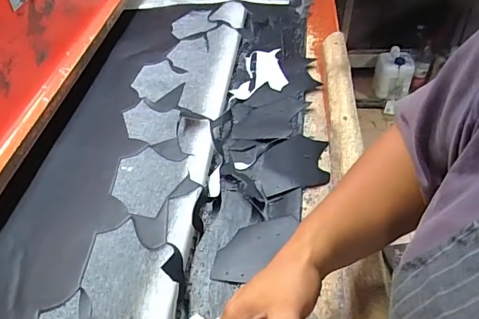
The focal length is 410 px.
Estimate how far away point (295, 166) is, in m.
0.62
